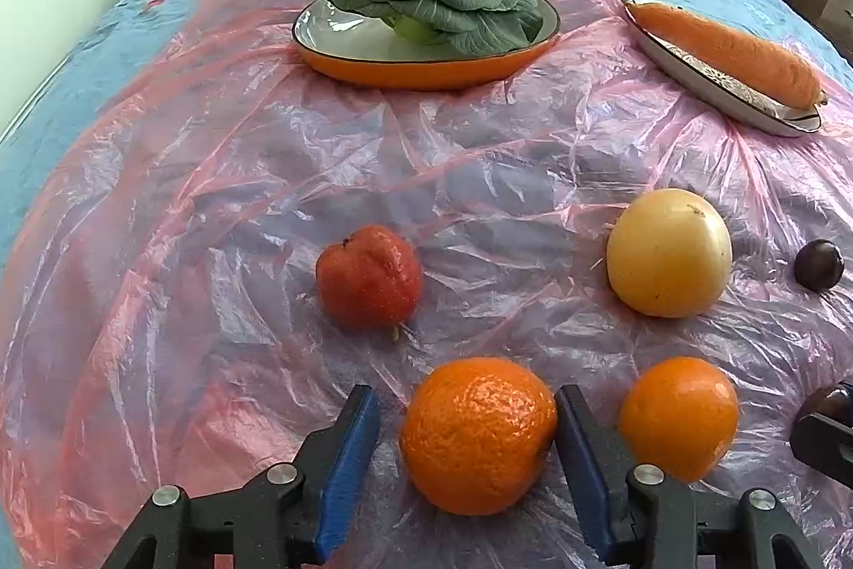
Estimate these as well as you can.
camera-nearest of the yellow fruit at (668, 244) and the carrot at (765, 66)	The yellow fruit
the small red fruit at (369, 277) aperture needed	3.3 centimetres
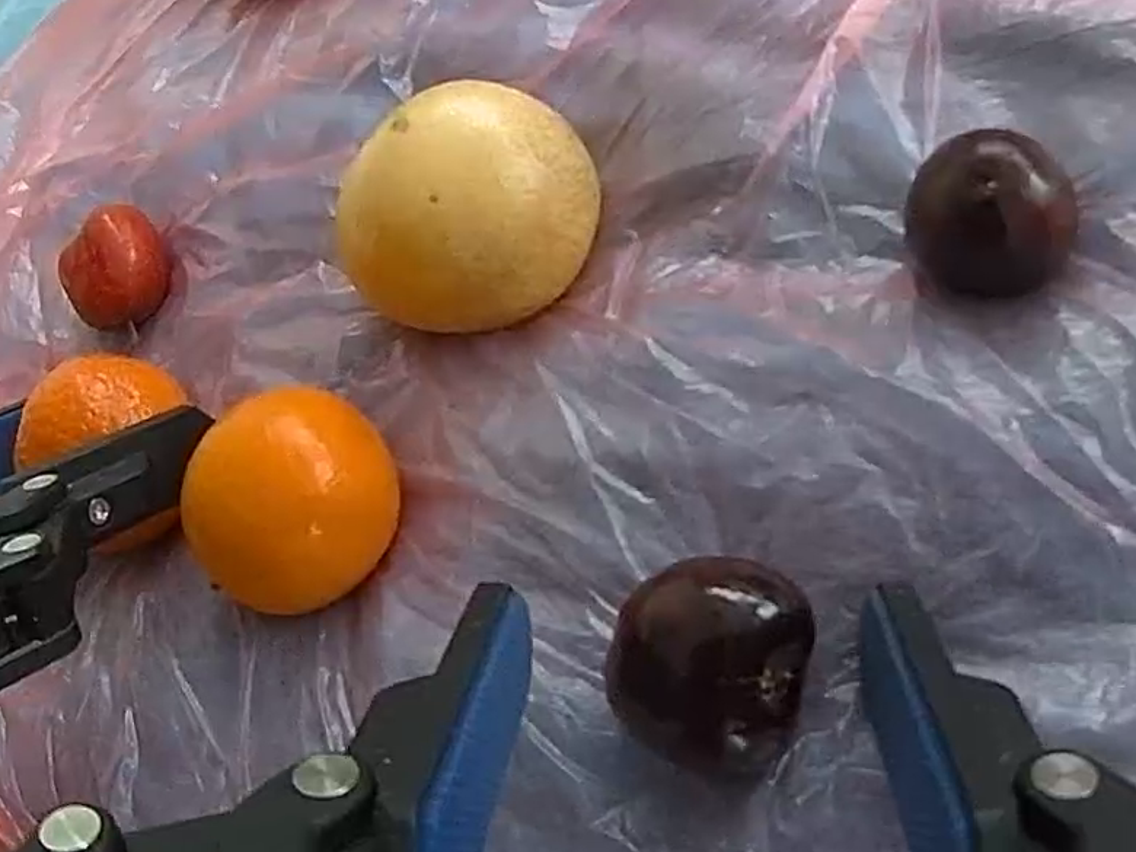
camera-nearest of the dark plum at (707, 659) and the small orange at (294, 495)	The dark plum
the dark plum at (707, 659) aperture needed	2.6 centimetres
